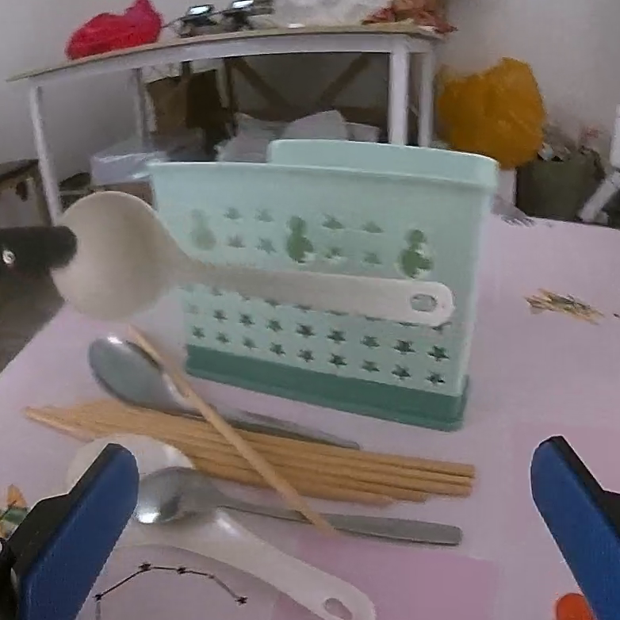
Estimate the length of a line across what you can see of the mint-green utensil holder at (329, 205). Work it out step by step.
True span ≈ 15.4 cm
Edge pixels: (293, 398), (328, 140)
Apparent span = sqrt((328 - 293)^2 + (398 - 140)^2) = 260 px
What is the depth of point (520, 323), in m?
0.361
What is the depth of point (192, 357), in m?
0.312
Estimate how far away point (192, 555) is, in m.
0.198
